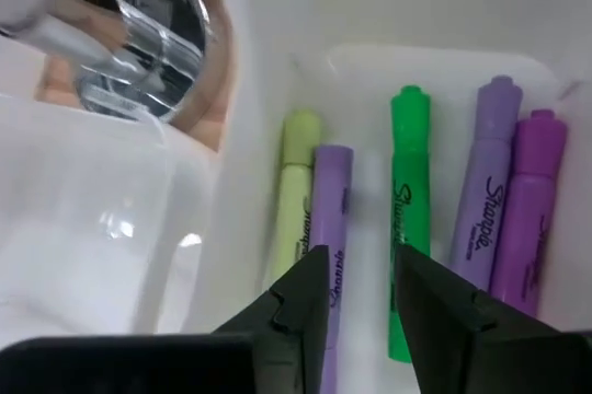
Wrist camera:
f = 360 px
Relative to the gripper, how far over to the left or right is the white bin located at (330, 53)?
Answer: 11mm to the left
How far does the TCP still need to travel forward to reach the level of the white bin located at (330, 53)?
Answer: roughly 104mm
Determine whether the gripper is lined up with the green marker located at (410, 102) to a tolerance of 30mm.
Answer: no
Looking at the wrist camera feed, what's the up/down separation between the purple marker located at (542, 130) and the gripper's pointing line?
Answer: 31mm up
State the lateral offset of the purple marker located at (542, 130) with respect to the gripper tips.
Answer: 75mm to the right
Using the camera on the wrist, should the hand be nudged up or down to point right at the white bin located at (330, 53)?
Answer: up
